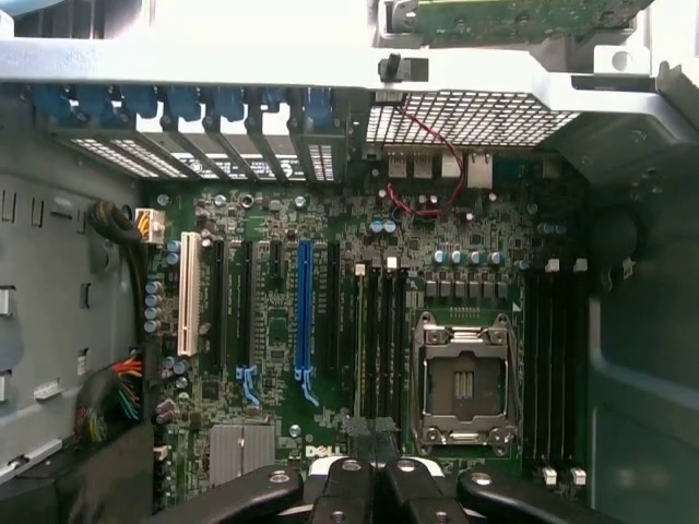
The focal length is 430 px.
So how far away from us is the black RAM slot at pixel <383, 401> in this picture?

about 311 millimeters

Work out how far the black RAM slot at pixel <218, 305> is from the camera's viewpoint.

about 307 millimeters

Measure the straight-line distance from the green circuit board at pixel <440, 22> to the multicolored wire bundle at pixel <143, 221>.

about 239 millimeters

